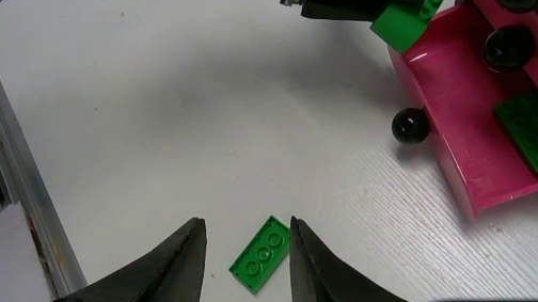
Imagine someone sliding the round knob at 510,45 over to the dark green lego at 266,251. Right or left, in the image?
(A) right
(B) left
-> B
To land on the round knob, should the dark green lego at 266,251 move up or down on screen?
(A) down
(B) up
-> B
